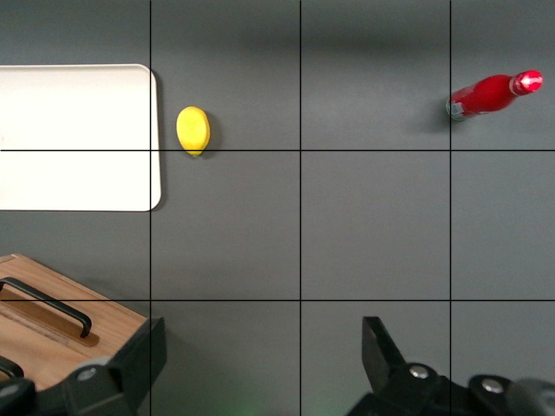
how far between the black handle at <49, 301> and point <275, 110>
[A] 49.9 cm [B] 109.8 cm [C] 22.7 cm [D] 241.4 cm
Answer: [A] 49.9 cm
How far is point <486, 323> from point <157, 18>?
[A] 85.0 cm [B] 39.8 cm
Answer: [A] 85.0 cm
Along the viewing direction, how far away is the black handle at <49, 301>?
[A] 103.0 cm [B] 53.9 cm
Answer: [B] 53.9 cm
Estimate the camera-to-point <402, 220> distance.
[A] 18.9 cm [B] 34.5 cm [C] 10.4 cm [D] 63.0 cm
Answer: [D] 63.0 cm
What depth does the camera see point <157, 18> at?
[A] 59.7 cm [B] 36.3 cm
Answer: [A] 59.7 cm
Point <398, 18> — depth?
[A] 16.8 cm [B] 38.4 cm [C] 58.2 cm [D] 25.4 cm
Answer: [C] 58.2 cm
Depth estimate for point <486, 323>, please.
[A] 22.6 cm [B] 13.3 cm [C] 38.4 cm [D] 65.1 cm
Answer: [D] 65.1 cm
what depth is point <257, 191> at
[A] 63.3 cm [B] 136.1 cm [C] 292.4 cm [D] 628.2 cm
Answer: [A] 63.3 cm
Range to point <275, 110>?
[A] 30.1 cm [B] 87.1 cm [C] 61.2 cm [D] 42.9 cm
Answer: [C] 61.2 cm
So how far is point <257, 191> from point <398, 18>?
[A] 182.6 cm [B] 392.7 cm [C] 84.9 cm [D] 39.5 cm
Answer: [D] 39.5 cm
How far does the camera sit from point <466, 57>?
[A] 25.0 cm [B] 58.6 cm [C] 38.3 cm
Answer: [B] 58.6 cm
